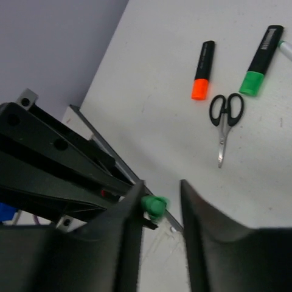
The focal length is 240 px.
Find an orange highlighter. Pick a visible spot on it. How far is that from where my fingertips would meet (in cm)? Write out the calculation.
Where the fingertips would meet: at (163, 178), depth ≈ 14.9 cm
Orange highlighter: at (203, 69), depth ≈ 40.5 cm
Forward = object depth - fingertip depth = 40.5 - 14.9 = 25.6 cm
Right of the fingertips ≈ 6.6 cm
Down from the fingertips ≈ -15.5 cm
Straight-line distance = √(forward² + right² + down²) = √(25.6² + 6.6² + (-15.5)²) = 30.6 cm
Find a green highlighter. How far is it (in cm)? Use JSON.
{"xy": [261, 59], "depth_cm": 33.7}
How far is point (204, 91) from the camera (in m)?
0.40
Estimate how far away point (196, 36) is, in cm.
44.8
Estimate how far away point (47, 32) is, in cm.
60.4
